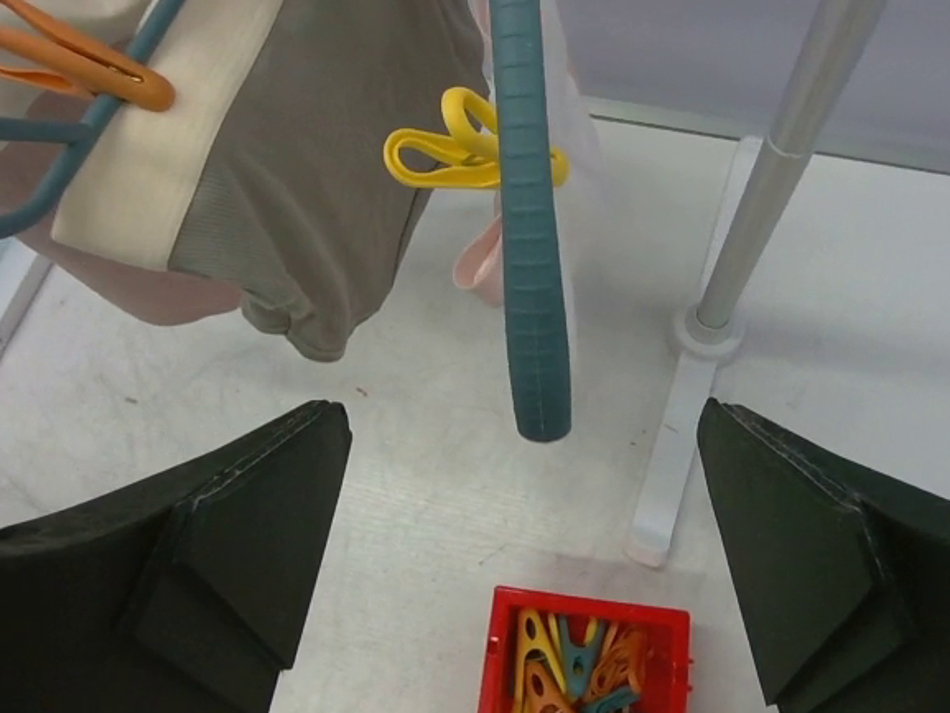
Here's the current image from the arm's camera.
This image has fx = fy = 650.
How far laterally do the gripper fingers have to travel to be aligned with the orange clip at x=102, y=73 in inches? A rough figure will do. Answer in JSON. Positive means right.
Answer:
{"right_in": -5}
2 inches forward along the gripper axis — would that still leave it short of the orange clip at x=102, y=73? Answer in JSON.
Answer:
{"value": true}
